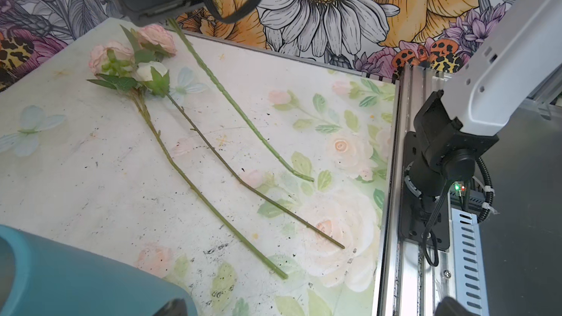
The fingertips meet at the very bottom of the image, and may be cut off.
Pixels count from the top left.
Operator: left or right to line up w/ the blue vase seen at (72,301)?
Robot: left
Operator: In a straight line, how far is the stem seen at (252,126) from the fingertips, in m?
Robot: 0.402 meters
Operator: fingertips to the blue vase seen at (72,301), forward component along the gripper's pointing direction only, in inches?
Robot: 1.1 inches
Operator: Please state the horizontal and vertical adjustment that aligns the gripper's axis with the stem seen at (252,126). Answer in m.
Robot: 0.111 meters left; 0.056 meters down
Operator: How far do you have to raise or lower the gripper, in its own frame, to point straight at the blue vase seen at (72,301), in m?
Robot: 0.028 meters down
